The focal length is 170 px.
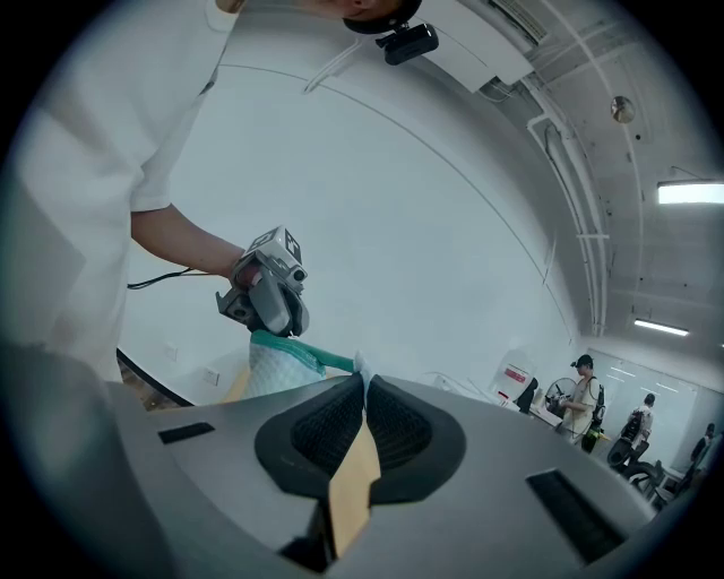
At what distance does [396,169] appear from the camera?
32.36 inches

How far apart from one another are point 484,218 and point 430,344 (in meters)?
0.960

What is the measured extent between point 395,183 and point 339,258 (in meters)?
0.512

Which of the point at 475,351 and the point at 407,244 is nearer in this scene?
the point at 407,244

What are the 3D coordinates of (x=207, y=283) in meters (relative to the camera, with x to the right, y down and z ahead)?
(-0.756, -0.036, 0.650)

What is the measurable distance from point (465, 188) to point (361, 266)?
2.978 feet

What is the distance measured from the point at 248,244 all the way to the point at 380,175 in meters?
0.748

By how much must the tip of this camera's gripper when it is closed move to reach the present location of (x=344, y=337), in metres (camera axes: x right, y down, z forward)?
(-0.097, 0.188, 0.746)

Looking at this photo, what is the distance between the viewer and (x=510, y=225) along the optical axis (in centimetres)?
110.9

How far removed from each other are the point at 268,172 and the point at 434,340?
4.310ft

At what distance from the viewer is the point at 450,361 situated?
42.20 inches

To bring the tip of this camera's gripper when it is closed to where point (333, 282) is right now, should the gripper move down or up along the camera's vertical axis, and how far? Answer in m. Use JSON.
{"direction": "up", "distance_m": 0.094}

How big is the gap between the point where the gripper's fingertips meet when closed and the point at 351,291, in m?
0.733

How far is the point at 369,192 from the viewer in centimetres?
80.1

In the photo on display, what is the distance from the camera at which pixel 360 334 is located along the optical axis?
0.873 meters

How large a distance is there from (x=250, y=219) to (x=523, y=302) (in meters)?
2.144

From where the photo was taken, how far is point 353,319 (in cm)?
85.4

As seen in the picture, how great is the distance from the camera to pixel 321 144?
706 millimetres

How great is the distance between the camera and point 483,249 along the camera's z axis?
1041mm

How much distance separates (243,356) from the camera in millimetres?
730

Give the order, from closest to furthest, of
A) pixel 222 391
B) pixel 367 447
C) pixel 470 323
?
pixel 367 447, pixel 222 391, pixel 470 323

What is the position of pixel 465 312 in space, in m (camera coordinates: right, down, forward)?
(0.680, 0.149, 1.052)

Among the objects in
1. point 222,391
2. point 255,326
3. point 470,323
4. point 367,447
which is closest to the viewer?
point 255,326

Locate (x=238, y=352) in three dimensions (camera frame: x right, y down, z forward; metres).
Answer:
(-0.639, 0.311, 0.720)

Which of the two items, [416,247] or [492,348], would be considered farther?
[492,348]

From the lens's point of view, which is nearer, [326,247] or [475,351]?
[326,247]

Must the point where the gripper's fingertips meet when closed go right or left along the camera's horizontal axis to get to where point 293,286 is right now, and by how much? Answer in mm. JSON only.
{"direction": "left", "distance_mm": 110}
